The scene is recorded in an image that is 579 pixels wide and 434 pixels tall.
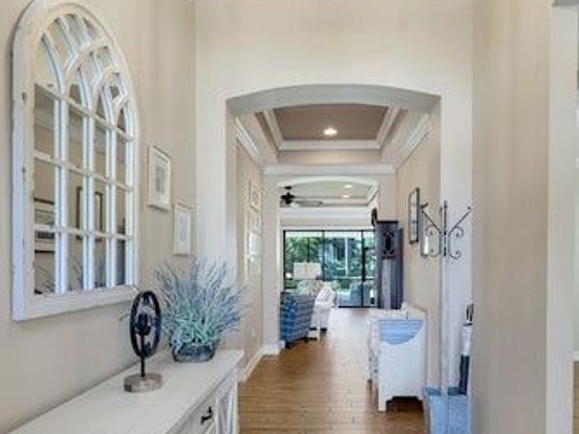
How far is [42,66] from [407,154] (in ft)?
17.0

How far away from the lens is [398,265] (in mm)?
6834

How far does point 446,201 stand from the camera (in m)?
3.34

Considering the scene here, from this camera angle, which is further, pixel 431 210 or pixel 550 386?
pixel 431 210

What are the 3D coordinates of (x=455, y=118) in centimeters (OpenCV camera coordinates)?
(114, -65, 339)

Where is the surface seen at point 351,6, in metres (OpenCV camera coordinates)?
(0.44, -1.43, 3.56)

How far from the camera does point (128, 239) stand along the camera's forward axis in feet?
7.29

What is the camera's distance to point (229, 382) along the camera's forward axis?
229 centimetres

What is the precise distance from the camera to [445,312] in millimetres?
3248

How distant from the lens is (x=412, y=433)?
3.61 metres

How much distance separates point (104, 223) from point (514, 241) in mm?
2023

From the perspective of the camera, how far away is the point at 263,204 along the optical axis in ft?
24.4

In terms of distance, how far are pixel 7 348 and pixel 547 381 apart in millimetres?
2153

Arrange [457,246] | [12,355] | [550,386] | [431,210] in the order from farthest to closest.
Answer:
[431,210]
[457,246]
[550,386]
[12,355]

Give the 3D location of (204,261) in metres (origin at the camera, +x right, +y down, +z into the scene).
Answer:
(-0.57, 0.32, 3.36)

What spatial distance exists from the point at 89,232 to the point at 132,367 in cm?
73

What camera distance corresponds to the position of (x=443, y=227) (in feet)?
11.0

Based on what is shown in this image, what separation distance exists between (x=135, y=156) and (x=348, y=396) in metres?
3.40

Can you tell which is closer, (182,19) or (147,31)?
(147,31)

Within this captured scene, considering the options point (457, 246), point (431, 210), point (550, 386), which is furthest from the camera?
point (431, 210)

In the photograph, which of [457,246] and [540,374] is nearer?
[540,374]

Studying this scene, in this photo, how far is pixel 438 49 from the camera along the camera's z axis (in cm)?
346

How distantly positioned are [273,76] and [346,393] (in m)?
3.13
